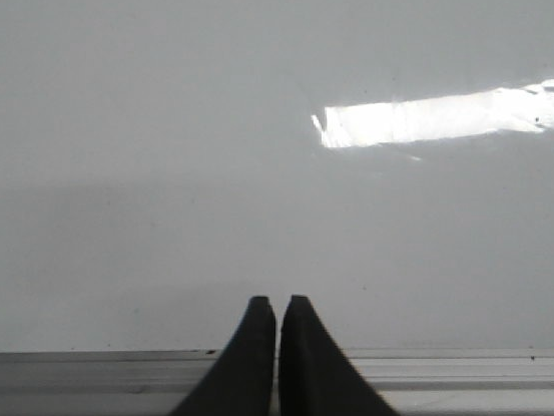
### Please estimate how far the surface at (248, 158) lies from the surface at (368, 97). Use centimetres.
4.5 centimetres

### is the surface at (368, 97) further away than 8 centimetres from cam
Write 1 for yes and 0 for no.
1

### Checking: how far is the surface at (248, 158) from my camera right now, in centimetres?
16.5 centimetres

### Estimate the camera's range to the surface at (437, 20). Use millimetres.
167 millimetres

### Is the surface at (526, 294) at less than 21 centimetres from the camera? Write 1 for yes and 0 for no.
1

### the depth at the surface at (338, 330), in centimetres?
15.4 centimetres

